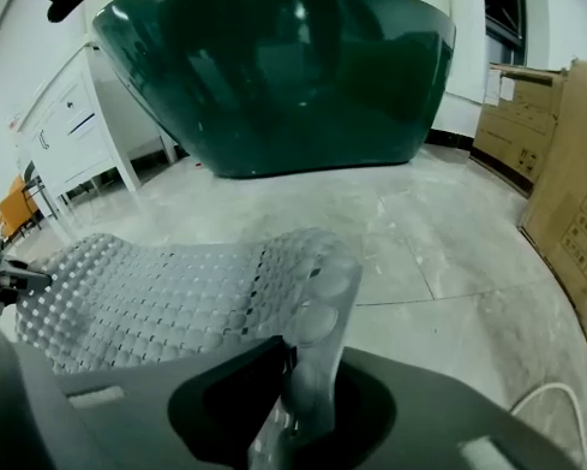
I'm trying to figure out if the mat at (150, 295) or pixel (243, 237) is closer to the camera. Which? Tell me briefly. The mat at (150, 295) is closest.
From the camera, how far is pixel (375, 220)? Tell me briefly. I'd estimate 34.7 cm.
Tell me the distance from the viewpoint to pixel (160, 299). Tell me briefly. Approximately 23.4 cm.
